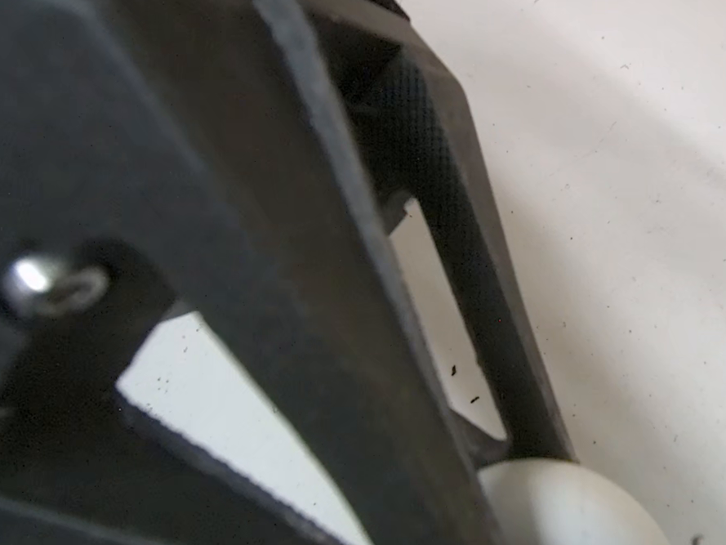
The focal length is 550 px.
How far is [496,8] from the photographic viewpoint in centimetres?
37.4

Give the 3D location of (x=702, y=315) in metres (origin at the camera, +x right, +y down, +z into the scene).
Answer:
(0.174, 0.021, 0.249)

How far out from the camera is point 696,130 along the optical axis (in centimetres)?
31.0

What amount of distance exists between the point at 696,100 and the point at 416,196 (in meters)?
0.32

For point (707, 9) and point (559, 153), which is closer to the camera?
point (559, 153)

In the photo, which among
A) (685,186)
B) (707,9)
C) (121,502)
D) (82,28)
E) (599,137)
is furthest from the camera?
(707,9)

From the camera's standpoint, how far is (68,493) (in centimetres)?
7.4

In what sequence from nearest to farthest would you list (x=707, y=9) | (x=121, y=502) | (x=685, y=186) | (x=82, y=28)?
(x=82, y=28) < (x=121, y=502) < (x=685, y=186) < (x=707, y=9)

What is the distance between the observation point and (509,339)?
0.299ft

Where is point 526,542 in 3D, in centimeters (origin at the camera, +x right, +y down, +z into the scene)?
(2.4, 3.8, 7.8)

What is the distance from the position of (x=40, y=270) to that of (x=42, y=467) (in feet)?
0.09

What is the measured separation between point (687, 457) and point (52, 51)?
25.4cm

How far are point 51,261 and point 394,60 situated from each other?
0.186ft

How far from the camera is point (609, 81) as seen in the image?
0.33 meters

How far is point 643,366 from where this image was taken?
240mm

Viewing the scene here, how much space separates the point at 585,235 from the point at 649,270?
0.127 feet

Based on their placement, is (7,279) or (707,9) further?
(707,9)

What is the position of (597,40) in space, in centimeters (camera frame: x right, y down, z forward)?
(16.1, -15.3, 35.5)

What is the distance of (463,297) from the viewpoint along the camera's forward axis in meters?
0.09

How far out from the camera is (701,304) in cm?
25.2

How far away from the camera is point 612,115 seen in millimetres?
320

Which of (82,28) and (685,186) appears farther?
(685,186)

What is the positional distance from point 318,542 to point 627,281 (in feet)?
0.78
